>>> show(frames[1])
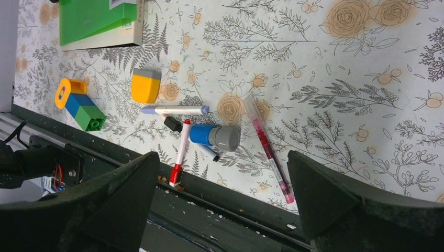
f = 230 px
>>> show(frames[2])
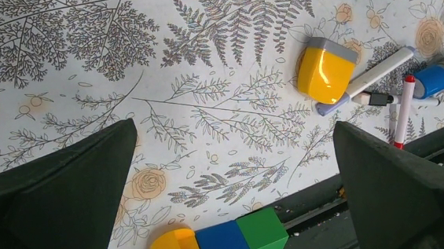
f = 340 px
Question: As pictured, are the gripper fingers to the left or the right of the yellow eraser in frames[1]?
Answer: right

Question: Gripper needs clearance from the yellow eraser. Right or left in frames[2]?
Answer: left

